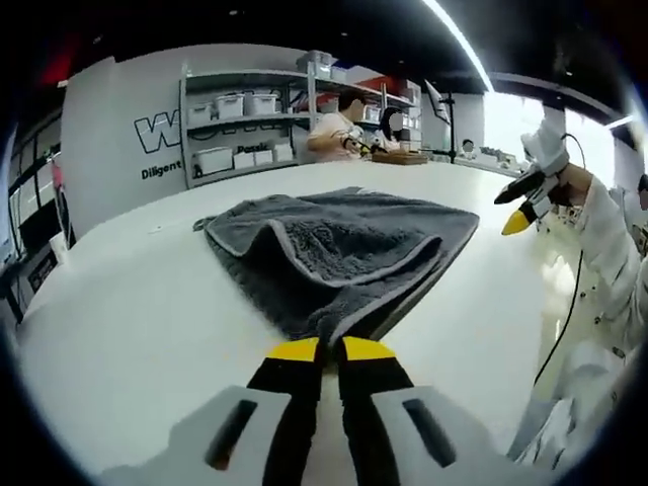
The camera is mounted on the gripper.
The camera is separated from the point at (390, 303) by 14.8 centimeters.
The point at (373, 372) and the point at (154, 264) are 26.9 centimeters apart.
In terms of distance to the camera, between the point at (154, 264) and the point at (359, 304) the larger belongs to the point at (154, 264).
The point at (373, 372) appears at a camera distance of 7.4 centimeters.
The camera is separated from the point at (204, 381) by 9.4 centimeters.
